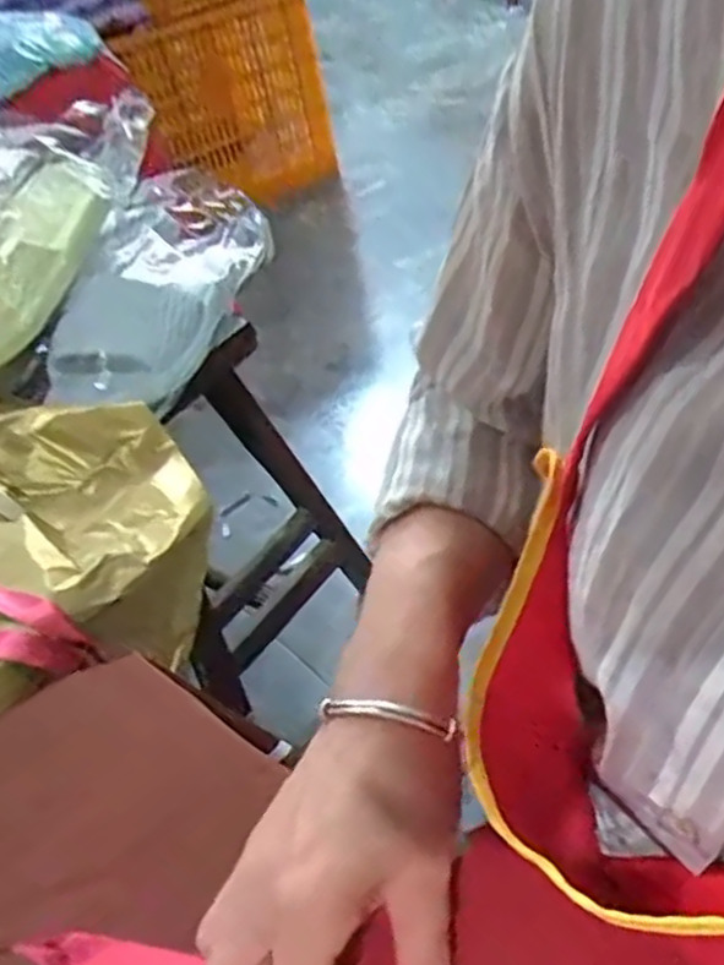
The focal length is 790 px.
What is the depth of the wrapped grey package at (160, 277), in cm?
71.6
